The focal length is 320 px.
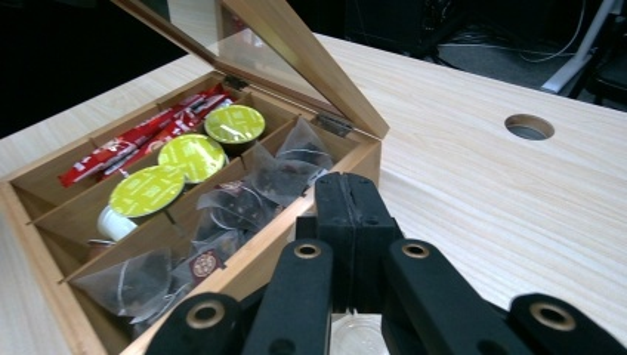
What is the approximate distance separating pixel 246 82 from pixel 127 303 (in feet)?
0.75

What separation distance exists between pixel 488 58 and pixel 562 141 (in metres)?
1.71

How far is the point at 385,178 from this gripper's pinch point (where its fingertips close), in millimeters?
226

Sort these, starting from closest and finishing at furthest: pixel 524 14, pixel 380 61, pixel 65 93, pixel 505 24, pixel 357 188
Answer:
pixel 357 188, pixel 380 61, pixel 65 93, pixel 524 14, pixel 505 24

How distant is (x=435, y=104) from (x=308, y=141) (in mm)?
229

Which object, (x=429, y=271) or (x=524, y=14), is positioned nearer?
(x=429, y=271)

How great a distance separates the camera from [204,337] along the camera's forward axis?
0.05 m

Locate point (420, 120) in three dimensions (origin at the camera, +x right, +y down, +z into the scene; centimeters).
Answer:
(13.3, -7.0, 39.1)

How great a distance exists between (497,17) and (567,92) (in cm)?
54.9

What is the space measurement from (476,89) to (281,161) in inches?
12.71

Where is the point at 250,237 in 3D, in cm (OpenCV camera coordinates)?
(-4.5, 4.3, 23.5)

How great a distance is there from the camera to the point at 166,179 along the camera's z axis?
23.6 centimetres

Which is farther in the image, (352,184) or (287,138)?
(287,138)

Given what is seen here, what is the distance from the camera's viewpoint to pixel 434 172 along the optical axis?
1.078 ft

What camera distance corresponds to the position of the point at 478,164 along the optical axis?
32.9cm

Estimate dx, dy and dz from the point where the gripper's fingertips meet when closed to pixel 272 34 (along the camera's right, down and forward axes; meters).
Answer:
(-0.027, -0.075, 0.036)

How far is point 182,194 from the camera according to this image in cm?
23.3

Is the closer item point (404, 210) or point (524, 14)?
point (404, 210)

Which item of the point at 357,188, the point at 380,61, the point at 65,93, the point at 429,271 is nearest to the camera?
the point at 429,271

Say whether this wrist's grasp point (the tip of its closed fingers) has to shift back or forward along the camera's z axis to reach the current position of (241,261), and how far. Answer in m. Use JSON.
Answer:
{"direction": "forward", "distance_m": 0.076}

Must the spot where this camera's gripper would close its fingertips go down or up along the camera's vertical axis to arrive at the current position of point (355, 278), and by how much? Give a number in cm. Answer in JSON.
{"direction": "down", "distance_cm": 1.7}

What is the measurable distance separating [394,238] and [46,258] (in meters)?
0.23

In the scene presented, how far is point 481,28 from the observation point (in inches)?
79.90

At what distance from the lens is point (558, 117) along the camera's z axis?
373mm

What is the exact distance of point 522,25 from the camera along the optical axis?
155.0 centimetres

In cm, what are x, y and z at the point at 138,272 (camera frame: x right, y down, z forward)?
(-11.2, 6.1, 20.5)

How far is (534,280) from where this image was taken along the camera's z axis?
0.788 feet
